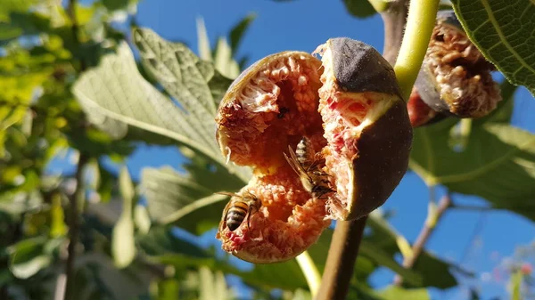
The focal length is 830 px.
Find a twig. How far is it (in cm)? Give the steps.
Location: (425, 233)
Opposite edges: (396, 284), (448, 193)
Apparent span = √((448 - 396)² + (284 - 193)²) = 105 px
Actual span ≈ 4.3 cm
Depth = focal length × actual span / apparent span = 830 × 4.3 / 105 = 34.0 cm
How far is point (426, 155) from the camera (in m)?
0.318
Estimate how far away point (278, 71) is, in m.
0.179
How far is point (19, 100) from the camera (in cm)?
41.9
